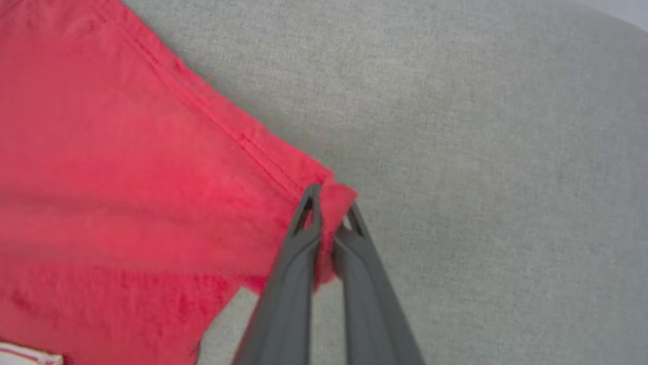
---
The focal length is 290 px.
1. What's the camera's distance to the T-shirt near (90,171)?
roughly 0.203 meters
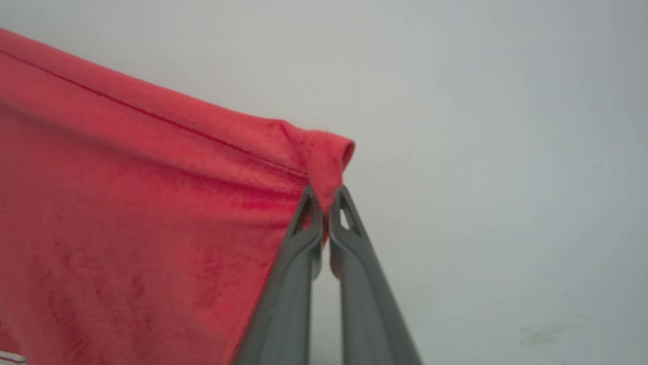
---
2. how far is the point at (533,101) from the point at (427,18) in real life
roughly 0.154 meters
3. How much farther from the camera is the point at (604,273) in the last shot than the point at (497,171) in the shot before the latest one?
0.178 meters
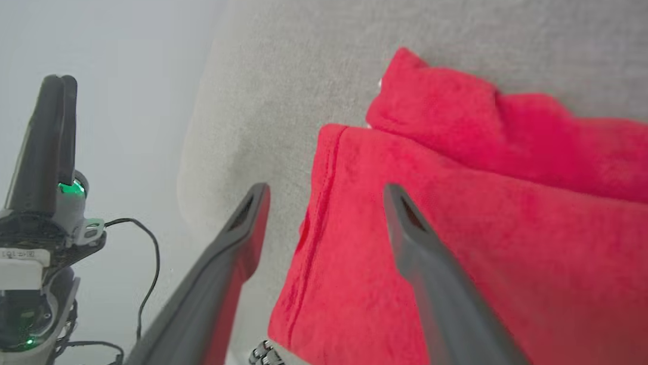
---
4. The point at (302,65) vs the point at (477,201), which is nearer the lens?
the point at (477,201)
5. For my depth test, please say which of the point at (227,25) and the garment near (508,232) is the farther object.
the point at (227,25)
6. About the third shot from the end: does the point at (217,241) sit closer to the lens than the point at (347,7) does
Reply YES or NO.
YES
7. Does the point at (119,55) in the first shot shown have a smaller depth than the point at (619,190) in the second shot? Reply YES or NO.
YES
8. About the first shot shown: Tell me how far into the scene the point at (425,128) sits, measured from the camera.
roughly 0.221 meters
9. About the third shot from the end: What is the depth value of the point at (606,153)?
roughly 0.233 meters
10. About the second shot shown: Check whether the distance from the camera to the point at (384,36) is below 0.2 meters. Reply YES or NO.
NO
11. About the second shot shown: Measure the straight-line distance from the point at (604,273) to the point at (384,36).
roughly 0.445 meters
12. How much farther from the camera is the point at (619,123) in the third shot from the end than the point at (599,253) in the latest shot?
0.142 meters
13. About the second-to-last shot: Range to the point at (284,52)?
roughly 0.327 meters
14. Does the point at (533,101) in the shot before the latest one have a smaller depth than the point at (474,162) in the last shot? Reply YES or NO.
NO
